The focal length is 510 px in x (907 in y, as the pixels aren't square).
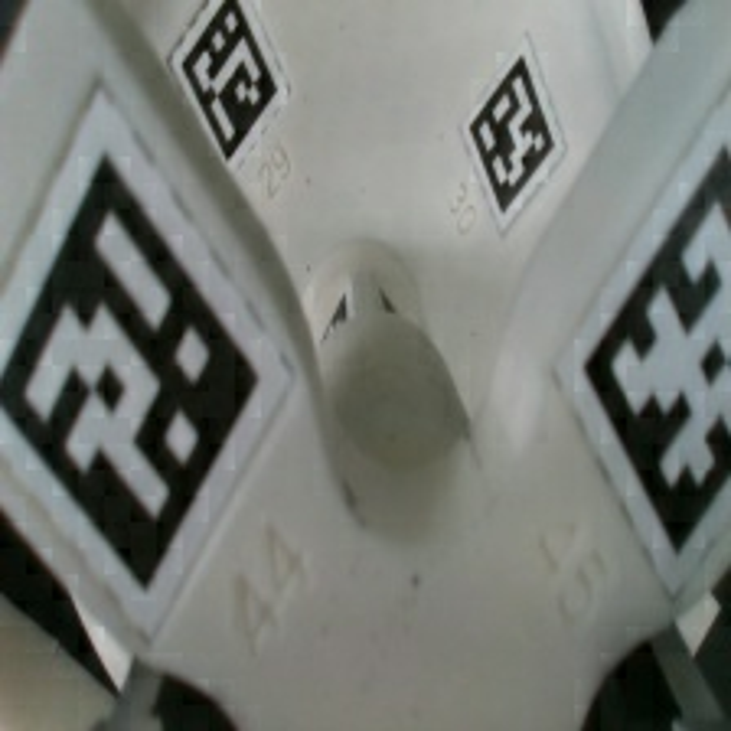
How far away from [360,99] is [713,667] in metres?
0.193

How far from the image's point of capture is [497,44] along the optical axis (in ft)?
0.523

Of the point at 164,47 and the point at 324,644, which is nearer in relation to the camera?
the point at 324,644

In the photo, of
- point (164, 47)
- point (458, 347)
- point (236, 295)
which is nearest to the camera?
point (236, 295)

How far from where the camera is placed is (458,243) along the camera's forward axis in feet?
0.554

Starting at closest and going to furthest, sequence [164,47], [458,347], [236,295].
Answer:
[236,295] → [164,47] → [458,347]

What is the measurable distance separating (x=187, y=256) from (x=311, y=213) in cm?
11.7

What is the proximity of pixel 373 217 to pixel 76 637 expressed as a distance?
0.442 feet

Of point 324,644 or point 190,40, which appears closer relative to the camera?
point 324,644

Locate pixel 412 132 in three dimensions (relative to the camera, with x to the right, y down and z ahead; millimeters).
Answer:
(13, -40, 161)

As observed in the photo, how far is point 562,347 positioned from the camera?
2.09 inches

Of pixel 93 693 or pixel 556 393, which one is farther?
pixel 93 693

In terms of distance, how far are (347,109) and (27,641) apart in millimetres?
151

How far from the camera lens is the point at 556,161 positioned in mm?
167

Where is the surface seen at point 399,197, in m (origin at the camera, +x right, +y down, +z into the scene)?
(0.009, -0.029, 0.165)

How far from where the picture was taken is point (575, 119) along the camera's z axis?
6.51 inches

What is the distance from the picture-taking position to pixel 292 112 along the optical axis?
0.157 metres

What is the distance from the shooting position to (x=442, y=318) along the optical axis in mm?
173

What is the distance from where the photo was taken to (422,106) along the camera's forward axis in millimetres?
160

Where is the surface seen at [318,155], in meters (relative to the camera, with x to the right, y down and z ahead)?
(-0.016, -0.036, 0.160)

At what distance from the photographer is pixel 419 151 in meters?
0.163

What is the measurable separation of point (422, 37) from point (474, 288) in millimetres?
48
